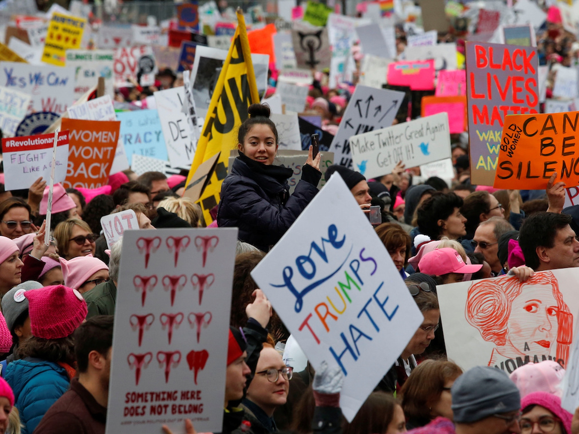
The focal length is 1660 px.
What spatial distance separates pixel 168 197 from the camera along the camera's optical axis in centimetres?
1312

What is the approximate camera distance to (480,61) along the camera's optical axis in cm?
1404

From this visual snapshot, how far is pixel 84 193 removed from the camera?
15648 mm

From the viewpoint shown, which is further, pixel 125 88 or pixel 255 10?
pixel 255 10

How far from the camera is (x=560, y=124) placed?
1145 cm

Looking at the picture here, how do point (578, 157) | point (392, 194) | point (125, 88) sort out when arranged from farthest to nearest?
point (125, 88), point (392, 194), point (578, 157)

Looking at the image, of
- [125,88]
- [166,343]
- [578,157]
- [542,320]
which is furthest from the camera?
[125,88]

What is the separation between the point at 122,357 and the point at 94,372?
638mm

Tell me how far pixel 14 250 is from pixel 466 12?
51395mm

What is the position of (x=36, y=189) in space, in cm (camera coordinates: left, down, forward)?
(206, -22, 1354)

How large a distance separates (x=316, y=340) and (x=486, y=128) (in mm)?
8283

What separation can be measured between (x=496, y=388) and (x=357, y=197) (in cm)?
624

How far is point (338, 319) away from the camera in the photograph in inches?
230

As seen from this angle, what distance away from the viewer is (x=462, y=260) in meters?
10.1

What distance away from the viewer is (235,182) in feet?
32.3

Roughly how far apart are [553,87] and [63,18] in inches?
512

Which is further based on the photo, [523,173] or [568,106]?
[568,106]

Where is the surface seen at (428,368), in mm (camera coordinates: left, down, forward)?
(-584, 638, 6996)

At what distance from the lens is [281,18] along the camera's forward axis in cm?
6387

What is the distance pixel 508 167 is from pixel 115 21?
59.9 meters

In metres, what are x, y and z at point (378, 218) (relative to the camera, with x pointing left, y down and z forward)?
(-0.58, 0.01, 10.90)

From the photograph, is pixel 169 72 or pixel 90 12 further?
pixel 90 12

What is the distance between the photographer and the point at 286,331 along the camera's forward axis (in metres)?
8.88
